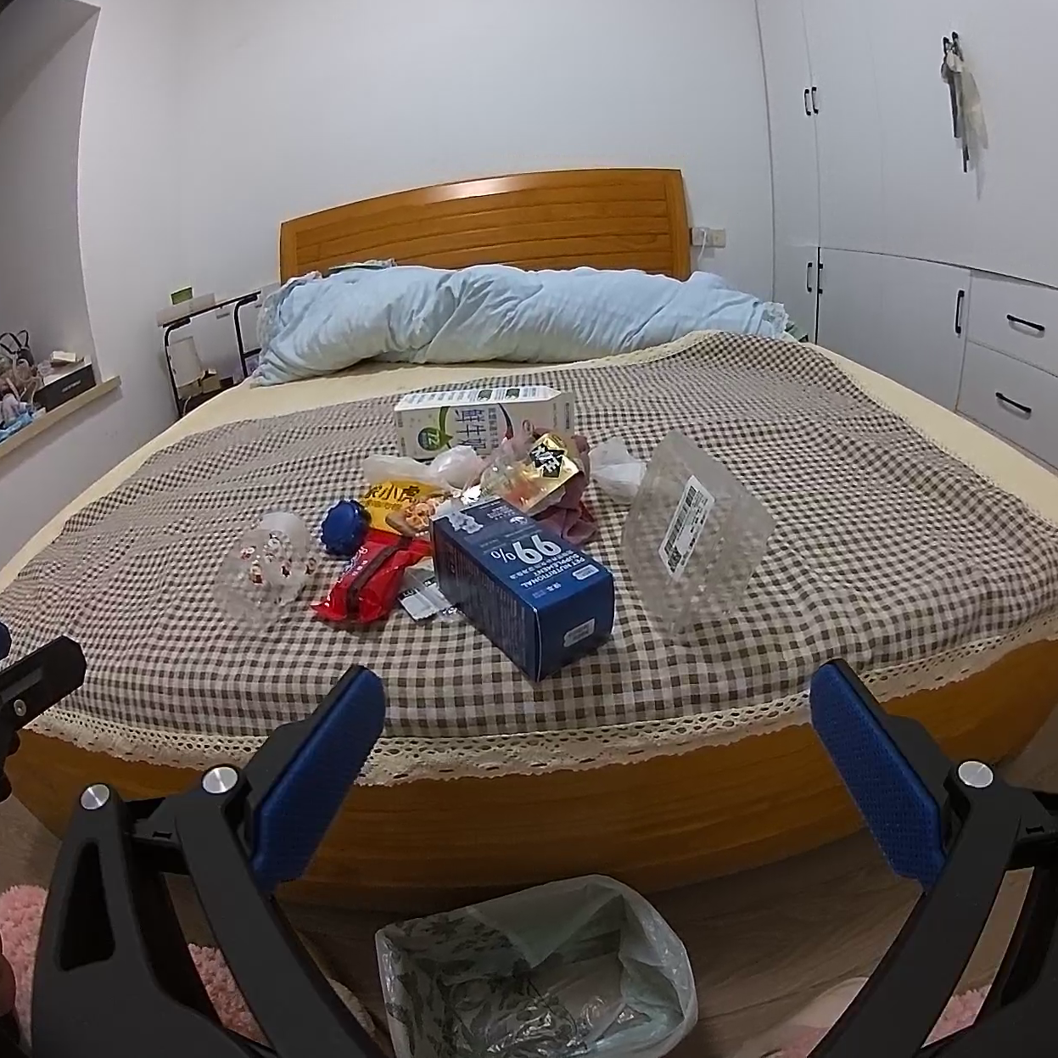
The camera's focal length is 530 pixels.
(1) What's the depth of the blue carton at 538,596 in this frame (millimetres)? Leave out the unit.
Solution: 315
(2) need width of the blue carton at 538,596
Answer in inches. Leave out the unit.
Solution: 3.4
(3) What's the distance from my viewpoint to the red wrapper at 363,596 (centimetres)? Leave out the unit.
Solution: 37.6
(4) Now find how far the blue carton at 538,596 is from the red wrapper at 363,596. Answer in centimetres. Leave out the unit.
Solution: 15.9
